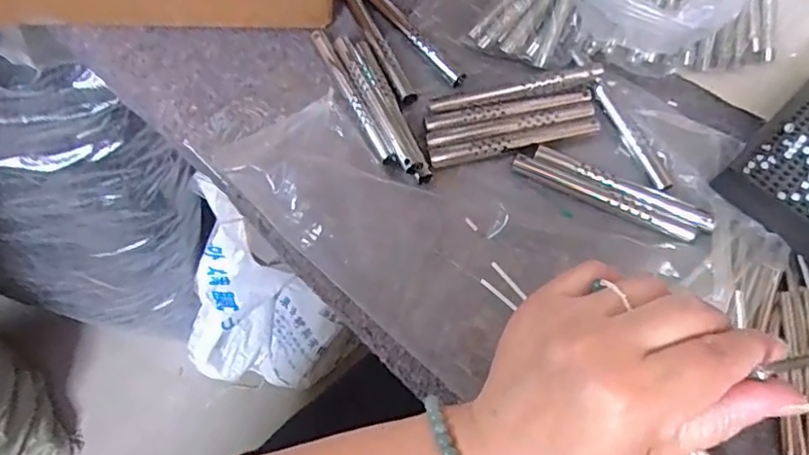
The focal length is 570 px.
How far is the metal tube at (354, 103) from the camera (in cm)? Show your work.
Edge pixels: (313, 31), (391, 164)
Real size ≈ 9.9 cm
Size in pixels = √((391 - 313)² + (164 - 31)²) = 154 px
Distance from the camera = focal length · real size / size in pixels = 570 · 9.9 / 154 = 36.6 cm
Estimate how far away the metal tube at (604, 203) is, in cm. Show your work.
Edge pixels: (513, 160), (695, 238)
Real size ≈ 11.9 cm
Size in pixels = √((695 - 513)² + (238 - 160)²) = 198 px
Distance from the camera = focal length · real size / size in pixels = 570 · 11.9 / 198 = 34.3 cm
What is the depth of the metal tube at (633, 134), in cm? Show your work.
Edge pixels: (594, 87), (671, 186)
Real size ≈ 7.8 cm
Size in pixels = √((671 - 594)² + (186 - 87)²) = 125 px
Distance from the camera = focal length · real size / size in pixels = 570 · 7.8 / 125 = 35.6 cm
